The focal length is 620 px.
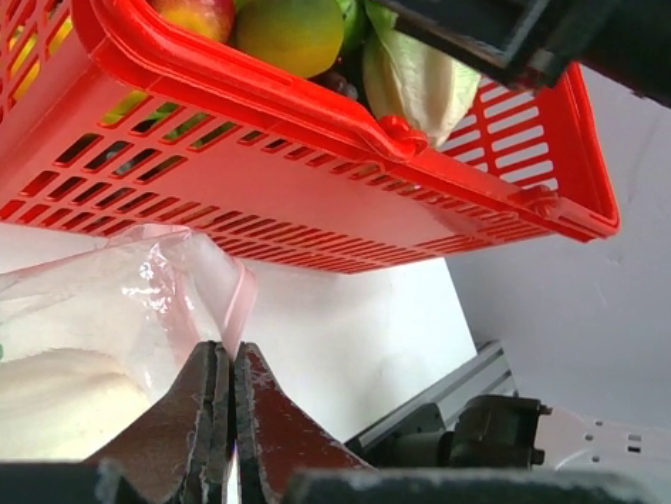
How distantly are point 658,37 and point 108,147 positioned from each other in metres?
0.245

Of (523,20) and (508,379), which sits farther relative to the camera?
(508,379)

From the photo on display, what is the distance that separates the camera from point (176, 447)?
0.261ft

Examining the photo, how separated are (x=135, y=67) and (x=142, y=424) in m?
0.133

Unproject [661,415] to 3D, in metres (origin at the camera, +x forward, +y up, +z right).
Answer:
(0.788, -0.197, 0.386)

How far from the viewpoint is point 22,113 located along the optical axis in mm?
255

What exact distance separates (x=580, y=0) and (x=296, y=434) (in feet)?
0.881

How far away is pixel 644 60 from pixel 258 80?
18.9 centimetres

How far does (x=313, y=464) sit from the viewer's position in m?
0.076

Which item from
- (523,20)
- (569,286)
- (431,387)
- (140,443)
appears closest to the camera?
(140,443)

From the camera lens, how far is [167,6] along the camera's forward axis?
36.4cm

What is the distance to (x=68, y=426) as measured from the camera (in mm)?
246

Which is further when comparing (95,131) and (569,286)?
(569,286)

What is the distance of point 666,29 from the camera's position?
291mm

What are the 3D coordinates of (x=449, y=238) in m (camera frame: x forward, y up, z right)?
(0.503, 0.009, 0.088)

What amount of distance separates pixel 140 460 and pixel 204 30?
353 millimetres

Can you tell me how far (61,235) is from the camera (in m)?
0.392

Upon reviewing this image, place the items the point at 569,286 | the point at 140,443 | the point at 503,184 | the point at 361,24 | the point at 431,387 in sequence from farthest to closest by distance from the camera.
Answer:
the point at 569,286, the point at 431,387, the point at 361,24, the point at 503,184, the point at 140,443

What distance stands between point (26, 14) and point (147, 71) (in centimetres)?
11.9

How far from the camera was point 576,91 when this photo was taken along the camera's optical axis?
0.540 m

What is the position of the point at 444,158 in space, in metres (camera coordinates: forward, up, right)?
(0.320, 0.045, 0.053)

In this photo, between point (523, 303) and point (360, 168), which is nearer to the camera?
point (360, 168)

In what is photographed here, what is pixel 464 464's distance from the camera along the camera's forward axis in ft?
1.735
